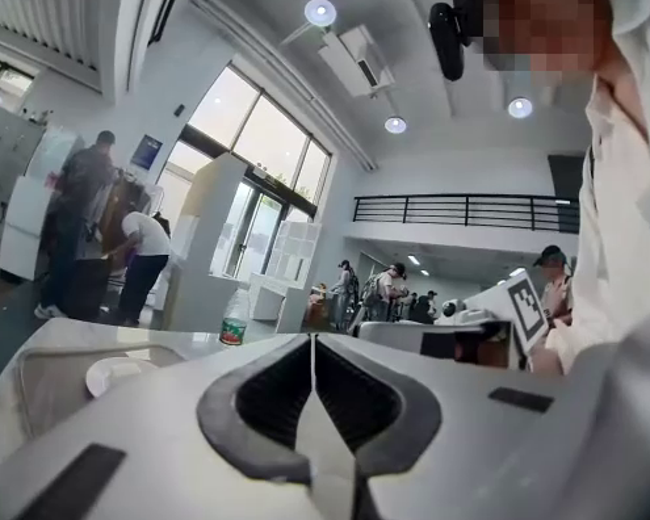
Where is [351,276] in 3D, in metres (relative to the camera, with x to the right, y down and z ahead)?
(0.558, 0.353, 4.222)

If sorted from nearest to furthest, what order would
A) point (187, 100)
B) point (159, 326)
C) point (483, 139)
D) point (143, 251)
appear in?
point (143, 251) < point (159, 326) < point (187, 100) < point (483, 139)

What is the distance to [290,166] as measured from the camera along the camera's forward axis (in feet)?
13.618

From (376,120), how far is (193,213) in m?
5.514

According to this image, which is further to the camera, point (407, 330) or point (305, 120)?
point (305, 120)

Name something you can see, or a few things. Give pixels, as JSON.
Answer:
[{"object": "plate", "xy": [116, 373]}]

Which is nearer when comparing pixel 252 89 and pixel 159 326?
pixel 159 326

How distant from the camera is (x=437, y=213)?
170.79 inches

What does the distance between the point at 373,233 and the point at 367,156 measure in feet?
7.576

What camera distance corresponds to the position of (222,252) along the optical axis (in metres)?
3.219

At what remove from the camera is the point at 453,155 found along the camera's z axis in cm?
424.2

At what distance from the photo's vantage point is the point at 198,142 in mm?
2563

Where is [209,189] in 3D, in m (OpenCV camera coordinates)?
(-1.036, -0.614, 1.526)

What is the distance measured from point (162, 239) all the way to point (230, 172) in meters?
0.911

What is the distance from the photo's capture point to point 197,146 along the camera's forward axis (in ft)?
8.435

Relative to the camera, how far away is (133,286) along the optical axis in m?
1.314

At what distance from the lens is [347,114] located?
4.659 metres

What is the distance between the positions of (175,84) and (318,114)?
3.168m
